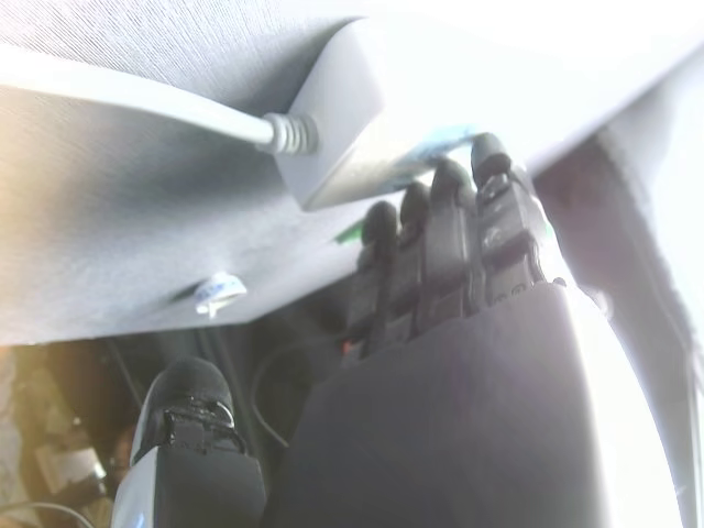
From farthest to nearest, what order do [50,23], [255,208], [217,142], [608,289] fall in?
1. [608,289]
2. [255,208]
3. [217,142]
4. [50,23]

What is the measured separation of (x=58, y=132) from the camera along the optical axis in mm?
96

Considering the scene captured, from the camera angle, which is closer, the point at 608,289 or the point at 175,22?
the point at 175,22

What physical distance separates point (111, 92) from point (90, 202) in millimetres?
76

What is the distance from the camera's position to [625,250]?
61.9cm

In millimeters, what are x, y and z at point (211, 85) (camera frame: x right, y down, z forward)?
(-47, -56, 103)

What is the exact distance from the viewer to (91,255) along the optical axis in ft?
0.55

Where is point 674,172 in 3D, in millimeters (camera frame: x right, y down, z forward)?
(402, -147, 481)

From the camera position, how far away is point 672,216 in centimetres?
53.6

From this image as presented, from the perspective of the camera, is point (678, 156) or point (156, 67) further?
point (678, 156)

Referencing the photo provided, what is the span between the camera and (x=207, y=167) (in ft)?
0.48

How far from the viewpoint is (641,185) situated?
0.55 m

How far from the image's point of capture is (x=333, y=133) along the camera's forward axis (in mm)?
115

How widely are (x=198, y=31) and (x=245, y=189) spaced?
9.8cm

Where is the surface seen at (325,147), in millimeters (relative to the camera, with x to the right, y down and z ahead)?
(-17, -44, 119)

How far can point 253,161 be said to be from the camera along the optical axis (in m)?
0.16

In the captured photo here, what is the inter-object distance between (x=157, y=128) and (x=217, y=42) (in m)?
0.04

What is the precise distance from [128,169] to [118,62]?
51 millimetres

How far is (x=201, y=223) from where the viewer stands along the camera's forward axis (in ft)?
0.63

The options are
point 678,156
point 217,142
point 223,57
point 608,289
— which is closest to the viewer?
point 223,57

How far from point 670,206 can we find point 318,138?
0.61 meters

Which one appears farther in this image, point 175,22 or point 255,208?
point 255,208

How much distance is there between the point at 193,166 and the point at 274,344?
668mm
